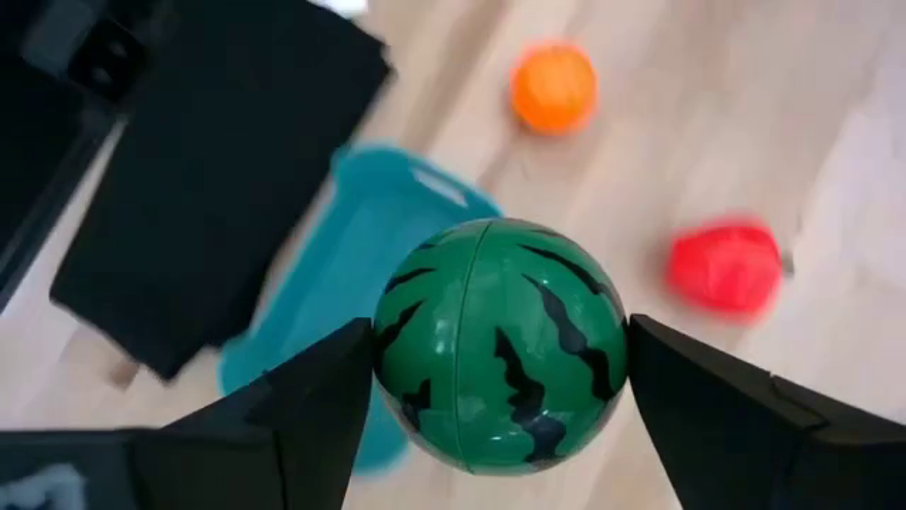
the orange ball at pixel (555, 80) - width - 4.9 centimeters.
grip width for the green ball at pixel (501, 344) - 5.3 centimeters.
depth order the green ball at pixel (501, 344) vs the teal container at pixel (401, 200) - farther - The teal container.
